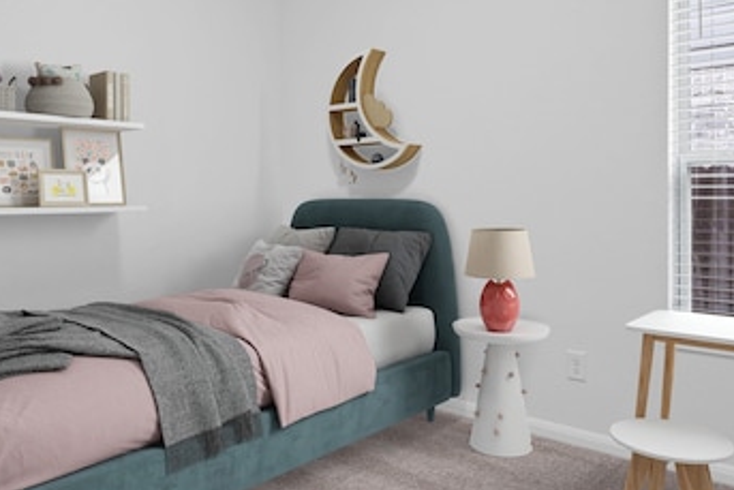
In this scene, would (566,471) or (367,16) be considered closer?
(566,471)

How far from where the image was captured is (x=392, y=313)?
333 cm

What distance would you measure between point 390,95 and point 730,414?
7.34 feet

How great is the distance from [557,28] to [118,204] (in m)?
2.32

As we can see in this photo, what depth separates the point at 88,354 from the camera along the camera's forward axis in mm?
2161

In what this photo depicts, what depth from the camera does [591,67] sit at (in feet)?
10.0

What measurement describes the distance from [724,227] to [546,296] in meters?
0.80

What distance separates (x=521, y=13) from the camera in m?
3.26

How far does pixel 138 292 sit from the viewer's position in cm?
369

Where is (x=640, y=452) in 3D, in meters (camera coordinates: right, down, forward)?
(0.79, 0.60, 2.07)

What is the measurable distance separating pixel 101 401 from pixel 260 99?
2725mm

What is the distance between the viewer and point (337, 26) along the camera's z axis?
160 inches

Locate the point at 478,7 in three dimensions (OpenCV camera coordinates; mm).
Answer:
(564, -1219, 3411)

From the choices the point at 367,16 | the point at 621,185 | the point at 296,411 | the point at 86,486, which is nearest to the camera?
the point at 86,486

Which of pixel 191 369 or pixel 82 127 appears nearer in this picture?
pixel 191 369

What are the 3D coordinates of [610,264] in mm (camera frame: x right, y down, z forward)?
(1070, 76, 3064)

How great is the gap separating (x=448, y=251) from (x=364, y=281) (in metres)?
0.55

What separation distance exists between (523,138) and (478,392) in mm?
1242

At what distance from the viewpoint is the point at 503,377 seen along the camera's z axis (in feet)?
10.1

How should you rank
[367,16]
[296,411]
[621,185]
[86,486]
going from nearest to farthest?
[86,486]
[296,411]
[621,185]
[367,16]

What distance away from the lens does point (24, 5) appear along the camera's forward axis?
10.2 feet

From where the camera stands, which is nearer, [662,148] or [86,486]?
[86,486]

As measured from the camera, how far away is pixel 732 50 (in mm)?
2756
